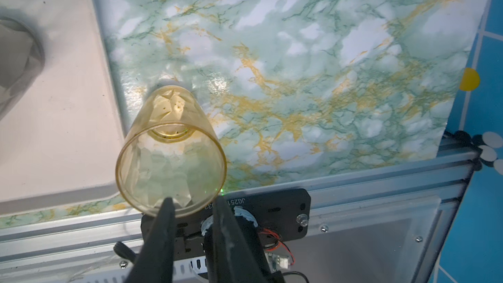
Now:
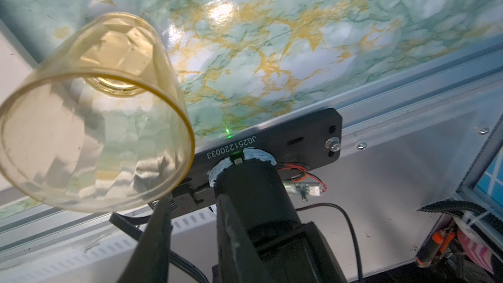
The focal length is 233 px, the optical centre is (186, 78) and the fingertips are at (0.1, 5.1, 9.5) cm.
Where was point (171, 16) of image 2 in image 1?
[210, 96]
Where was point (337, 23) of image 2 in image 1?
[312, 127]
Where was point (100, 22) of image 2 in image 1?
[168, 90]
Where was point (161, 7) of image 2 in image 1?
[205, 90]
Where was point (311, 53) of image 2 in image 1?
[293, 143]
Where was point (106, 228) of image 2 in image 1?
[96, 259]
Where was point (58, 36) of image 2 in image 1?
[137, 91]
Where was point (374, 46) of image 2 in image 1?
[336, 148]
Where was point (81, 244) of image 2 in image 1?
[67, 273]
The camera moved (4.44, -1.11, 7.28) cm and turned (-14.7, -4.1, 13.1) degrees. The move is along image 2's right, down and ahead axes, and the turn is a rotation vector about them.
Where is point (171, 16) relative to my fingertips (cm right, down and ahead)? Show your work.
In image 1: (210, 96)
Lens distortion: small
Without the rotation = (210, 96) rotated by (14.7, 4.1, -13.1) degrees = (224, 28)
Shift in x = 224 - 171 = 53 px
Pixels from centre = 224 - 186 = 38 px
Depth = (focal length · move right - pixels from centre · move ahead) / shift = (233 · 4.44 - 38 · 7.28) / 53 = (1034.52 - 276.64) / 53 = 757.88 / 53 = 14.3 cm
Right of the camera ≈ -0.9 cm
Down from the camera ≈ -3.6 cm
From the fingertips = (right, down, depth) - fingertips = (-0.9, -3.6, 14.3) - (0.1, 5.1, 9.5) = (-1.0, -8.7, 4.8) cm
Is that point where the fingertips would close? no
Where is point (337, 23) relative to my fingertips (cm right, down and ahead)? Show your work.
In image 1: (312, 127)
Lens distortion: small, but non-square pixels can throw off triangulation
Depth by eye ≈ 16.5 cm
Right of the camera ≈ 10.6 cm
Down from the camera ≈ -3.6 cm
From the fingertips = (right, down, depth) - fingertips = (10.6, -3.6, 16.5) - (0.1, 5.1, 9.5) = (10.5, -8.7, 7.0) cm
Is that point where the fingertips would close? no
